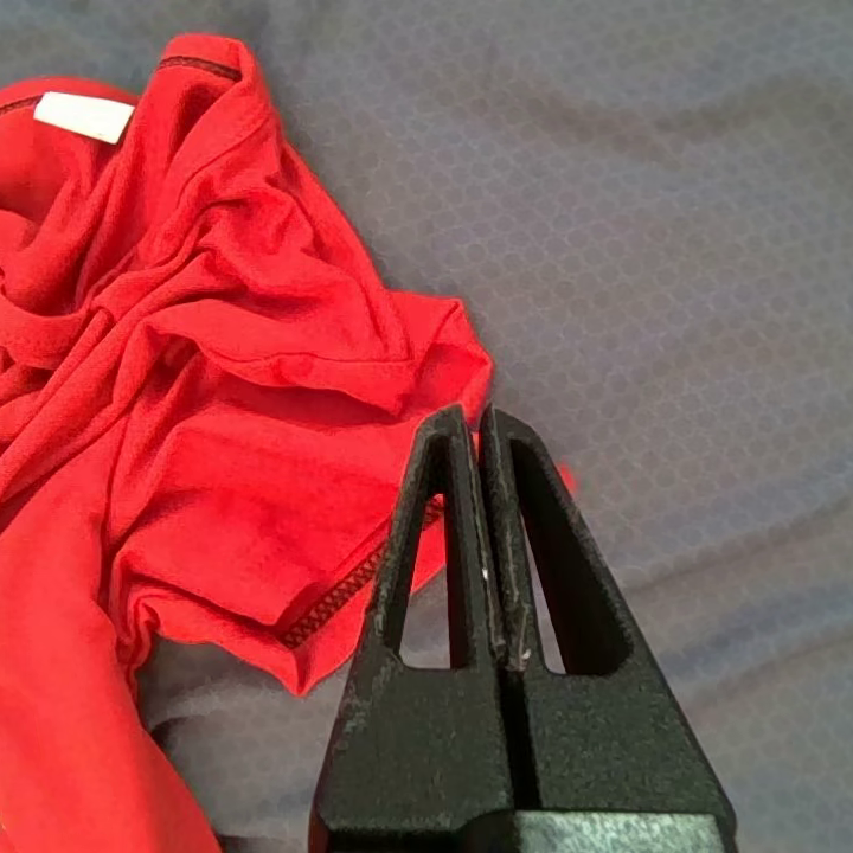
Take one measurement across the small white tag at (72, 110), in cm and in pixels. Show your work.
Physical span ≈ 3.1 cm
Opposite edges: (39, 100), (126, 126)
Span in the image = √((126 − 39)² + (126 − 100)²) = 91 px
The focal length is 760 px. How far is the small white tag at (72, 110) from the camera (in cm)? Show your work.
Depth = focal length × physical span ÷ span in the image = 760 × 3.1 ÷ 91 = 25.9 cm
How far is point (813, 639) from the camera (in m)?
0.25
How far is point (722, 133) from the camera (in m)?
0.26
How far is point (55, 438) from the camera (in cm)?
24.7
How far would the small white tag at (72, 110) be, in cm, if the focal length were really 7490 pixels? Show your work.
Depth = focal length × physical span ÷ span in the image = 7490 × 3.1 ÷ 91 = 255.2 cm
